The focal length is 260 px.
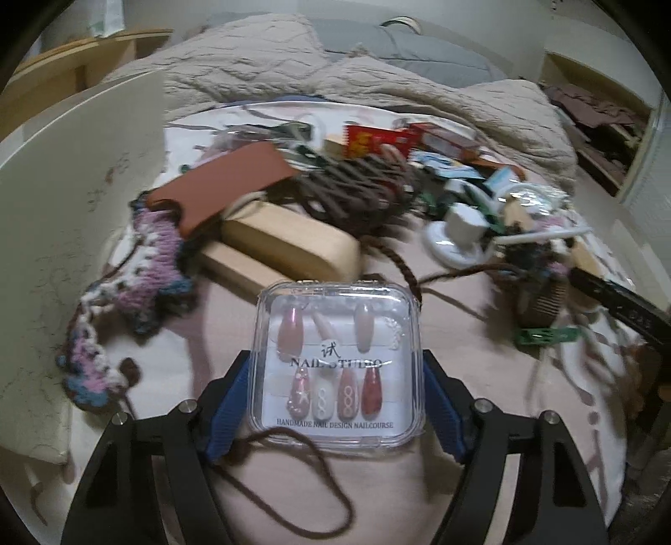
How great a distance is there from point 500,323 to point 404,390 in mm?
97

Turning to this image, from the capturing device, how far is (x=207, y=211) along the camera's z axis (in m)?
0.127

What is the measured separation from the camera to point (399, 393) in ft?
0.309

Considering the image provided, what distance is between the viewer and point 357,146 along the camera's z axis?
8.06 inches

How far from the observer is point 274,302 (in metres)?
0.110

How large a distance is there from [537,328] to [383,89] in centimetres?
50.8

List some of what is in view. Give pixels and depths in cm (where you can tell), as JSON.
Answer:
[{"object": "brown leather pouch", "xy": [222, 185], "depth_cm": 13.8}, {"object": "white shoe box", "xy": [63, 235]}]

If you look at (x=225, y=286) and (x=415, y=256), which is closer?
(x=225, y=286)

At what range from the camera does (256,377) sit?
0.098 m

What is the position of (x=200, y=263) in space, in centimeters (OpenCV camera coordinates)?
(-8.0, -1.5, 14.1)

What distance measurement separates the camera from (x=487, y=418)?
6.4cm

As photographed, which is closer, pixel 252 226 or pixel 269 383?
pixel 269 383

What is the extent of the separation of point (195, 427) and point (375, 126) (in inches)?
16.94

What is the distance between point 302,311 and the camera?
107 millimetres

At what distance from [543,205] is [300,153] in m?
0.240

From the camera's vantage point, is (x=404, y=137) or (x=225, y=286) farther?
(x=404, y=137)

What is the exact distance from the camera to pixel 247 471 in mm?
85

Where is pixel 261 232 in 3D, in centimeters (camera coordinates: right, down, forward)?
(-3.7, -2.9, 12.8)
